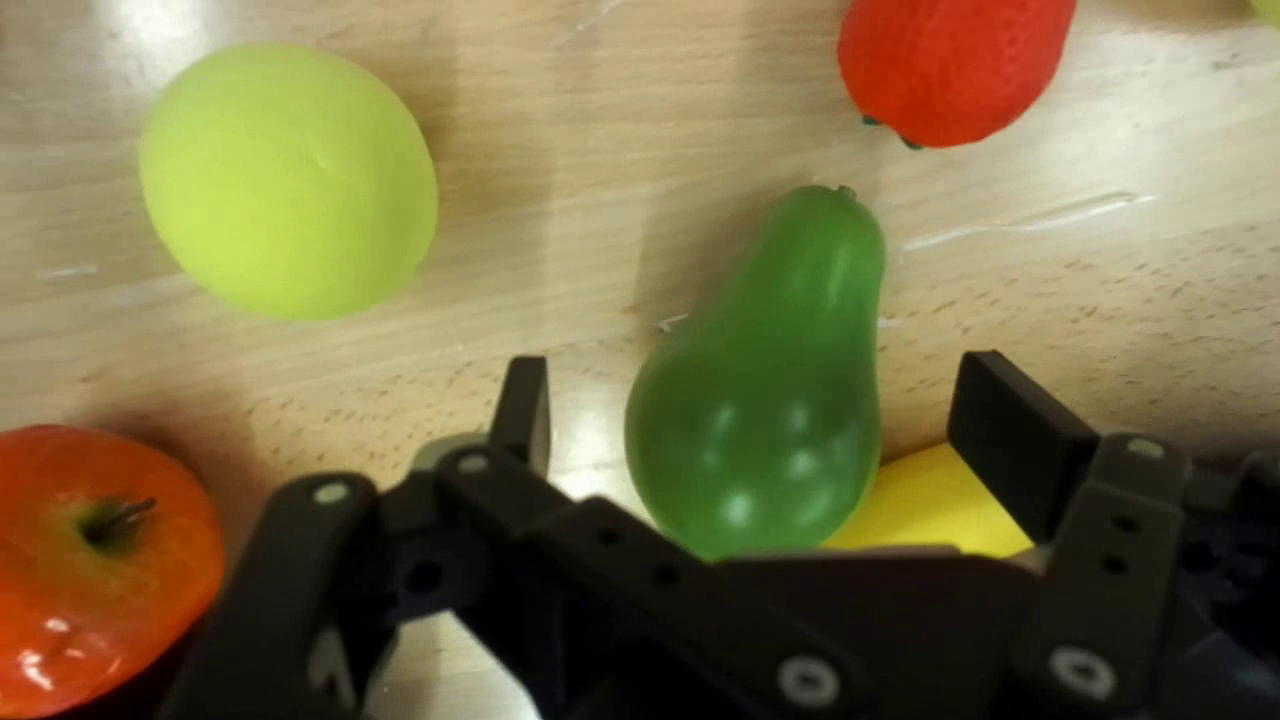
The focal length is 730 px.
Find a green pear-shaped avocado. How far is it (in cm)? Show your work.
Position in the image: (753, 403)
Opposite edges: (642, 369), (875, 375)
Apparent size = √((875 - 642)² + (375 - 369)²) = 233 px
Physical size ≈ 5.2 cm
Distance from the camera = focal length · physical size / apparent size = 730 · 5.2 / 233 = 16.3 cm
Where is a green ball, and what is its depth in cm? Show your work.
Position in the image: (286, 171)
Opposite edges: (288, 45), (288, 318)
Apparent size = 318 - 45 = 273 px
Physical size ≈ 5.7 cm
Distance from the camera = focal length · physical size / apparent size = 730 · 5.7 / 273 = 15.2 cm
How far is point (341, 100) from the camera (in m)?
0.152
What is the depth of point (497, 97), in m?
0.190
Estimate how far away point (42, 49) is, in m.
0.187
